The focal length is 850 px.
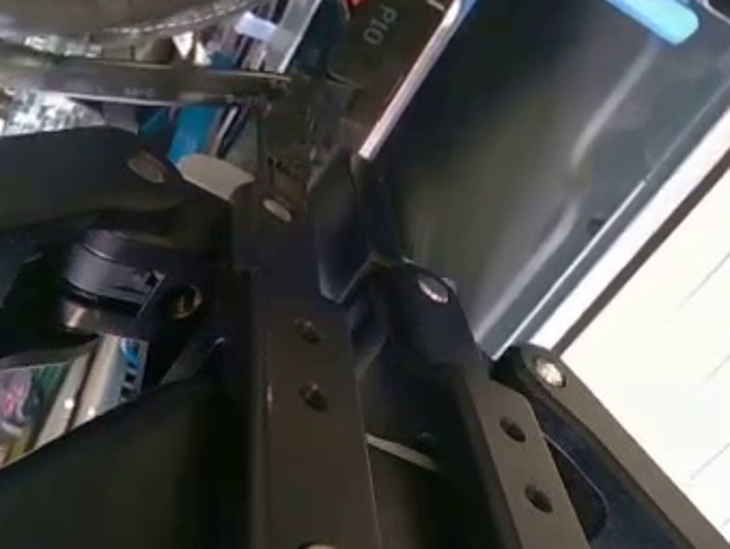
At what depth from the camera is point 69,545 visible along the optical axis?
0.07 metres

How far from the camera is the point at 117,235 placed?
0.325 ft

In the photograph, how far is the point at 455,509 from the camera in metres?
0.09

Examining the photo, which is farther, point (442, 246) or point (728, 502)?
point (728, 502)

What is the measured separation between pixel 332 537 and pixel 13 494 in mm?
26

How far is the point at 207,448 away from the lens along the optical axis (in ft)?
0.27

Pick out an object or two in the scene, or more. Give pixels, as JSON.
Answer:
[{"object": "black cable connector", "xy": [352, 3]}]

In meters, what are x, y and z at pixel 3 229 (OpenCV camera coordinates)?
(-0.037, -0.005, 0.084)

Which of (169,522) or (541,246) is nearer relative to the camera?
(169,522)

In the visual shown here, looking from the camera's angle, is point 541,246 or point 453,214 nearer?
point 541,246

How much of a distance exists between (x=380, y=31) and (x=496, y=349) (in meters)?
0.08

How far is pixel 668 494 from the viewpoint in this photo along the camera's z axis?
0.345ft

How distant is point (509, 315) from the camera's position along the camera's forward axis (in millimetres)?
191

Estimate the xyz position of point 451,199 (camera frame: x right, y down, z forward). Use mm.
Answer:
(23, -21, 239)

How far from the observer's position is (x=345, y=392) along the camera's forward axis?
0.286 feet

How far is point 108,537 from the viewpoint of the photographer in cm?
6.8

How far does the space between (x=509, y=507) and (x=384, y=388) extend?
0.099ft

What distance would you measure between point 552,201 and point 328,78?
0.232 feet
